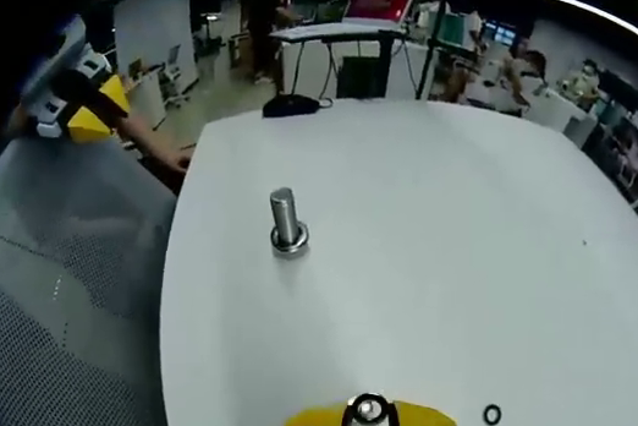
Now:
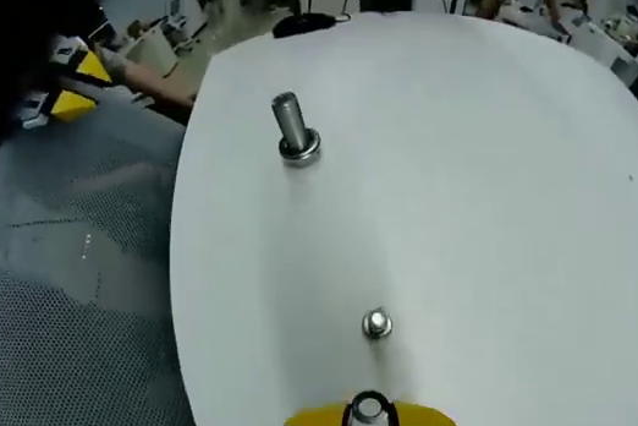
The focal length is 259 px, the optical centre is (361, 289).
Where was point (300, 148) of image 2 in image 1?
[290, 241]
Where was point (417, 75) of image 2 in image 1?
[393, 169]
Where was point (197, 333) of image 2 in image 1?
[187, 405]
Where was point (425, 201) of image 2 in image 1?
[401, 293]
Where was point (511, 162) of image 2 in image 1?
[476, 250]
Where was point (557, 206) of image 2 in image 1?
[518, 285]
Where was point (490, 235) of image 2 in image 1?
[458, 320]
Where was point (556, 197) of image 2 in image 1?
[517, 277]
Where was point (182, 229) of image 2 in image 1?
[174, 302]
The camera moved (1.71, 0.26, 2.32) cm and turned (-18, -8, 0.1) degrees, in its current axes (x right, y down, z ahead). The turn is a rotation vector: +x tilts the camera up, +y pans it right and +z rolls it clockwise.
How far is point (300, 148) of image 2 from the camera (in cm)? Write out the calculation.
Match in image 1: (290, 241)
Lens distortion: too large to triangulate
Estimated depth ≈ 19.1 cm
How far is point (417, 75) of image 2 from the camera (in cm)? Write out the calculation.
Match in image 1: (393, 169)
Lens distortion: too large to triangulate
Estimated depth ≈ 23.2 cm
